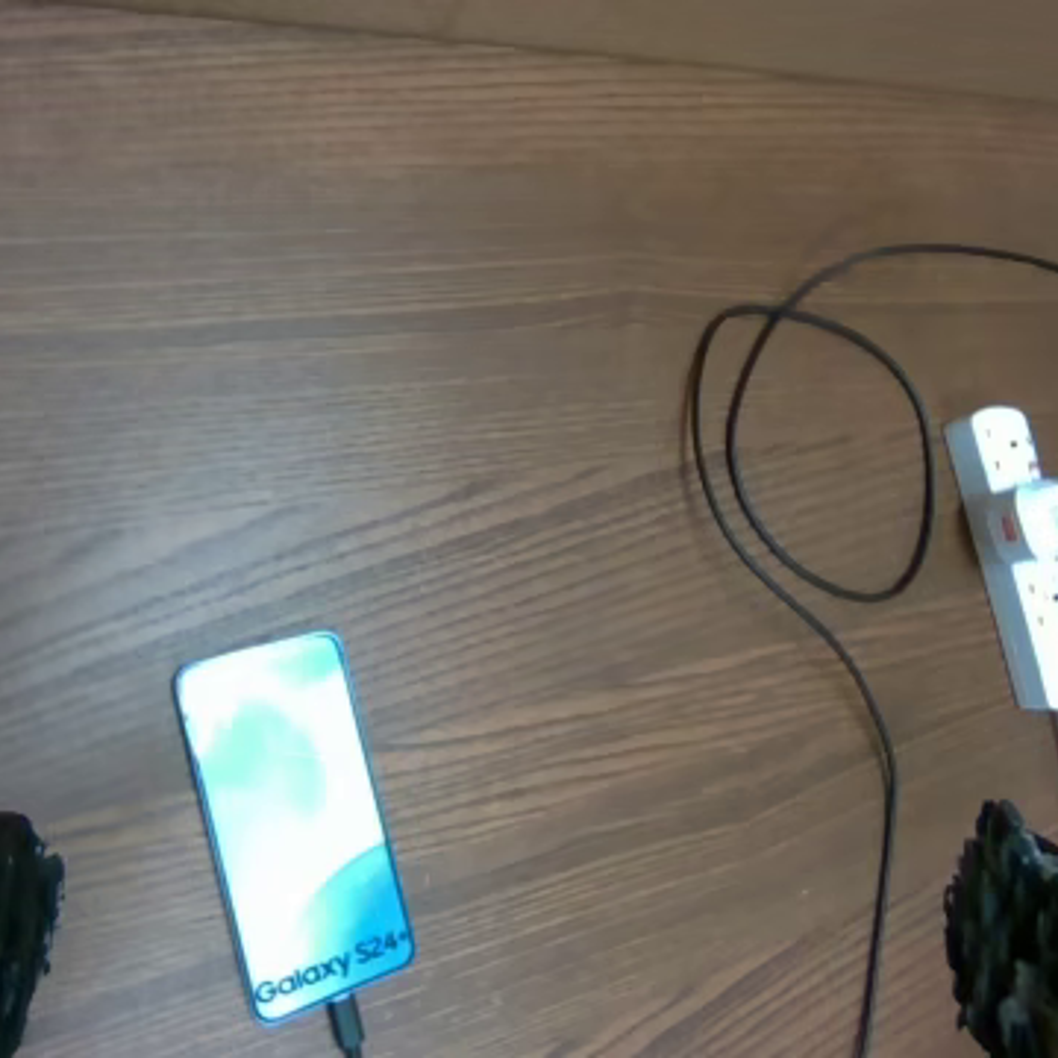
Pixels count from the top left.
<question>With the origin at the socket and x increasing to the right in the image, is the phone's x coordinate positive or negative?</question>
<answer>Negative.</answer>
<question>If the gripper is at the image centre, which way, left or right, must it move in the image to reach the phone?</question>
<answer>Left.</answer>
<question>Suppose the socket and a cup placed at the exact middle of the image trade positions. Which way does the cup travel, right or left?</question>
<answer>Right.</answer>
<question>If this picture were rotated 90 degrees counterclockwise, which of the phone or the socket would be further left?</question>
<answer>The socket.</answer>
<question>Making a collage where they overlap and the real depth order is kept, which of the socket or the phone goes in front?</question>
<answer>The phone.</answer>
